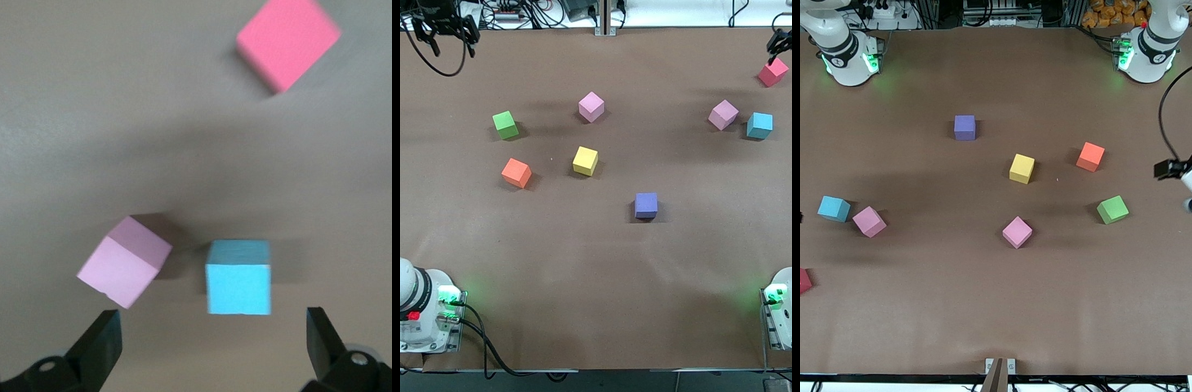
Sideways move to line up with the light blue block seen at (238, 275), please. Use a full sentence.
The lateral move that lines the hand up with the light blue block seen at (238, 275) is 1.5cm right.
How far is the pink block seen at (126, 259) from the end of the gripper fingers? Use a full sentence.
Measured at the fingertips, my distance to the pink block seen at (126, 259) is 17.6cm.
Measured only along the gripper's pointing direction, how far away from the fingertips is the light blue block seen at (238, 275)? Use a full sentence.
Ignoring sideways offset, the light blue block seen at (238, 275) is ahead of the fingertips along the tool axis by 14.2cm.
